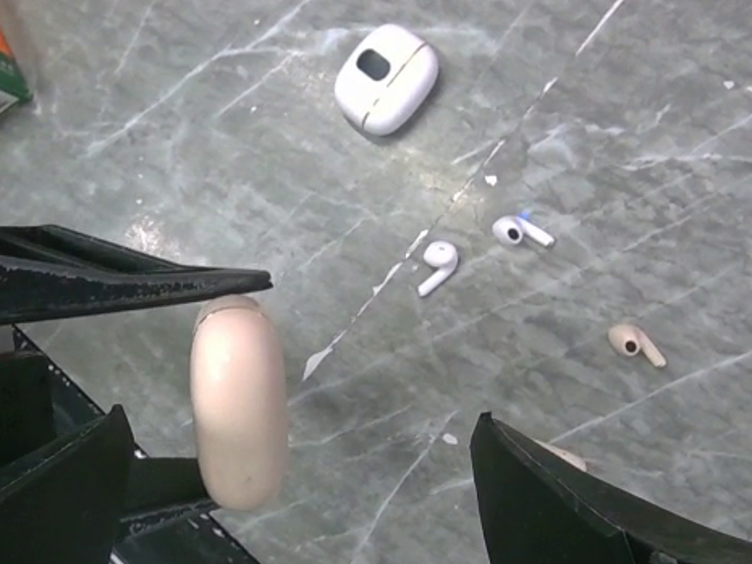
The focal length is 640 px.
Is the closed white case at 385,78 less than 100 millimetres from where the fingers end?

no

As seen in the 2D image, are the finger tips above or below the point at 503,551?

above

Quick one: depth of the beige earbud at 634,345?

approximately 319 millimetres

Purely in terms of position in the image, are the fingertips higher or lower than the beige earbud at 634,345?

lower

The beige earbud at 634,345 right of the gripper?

yes

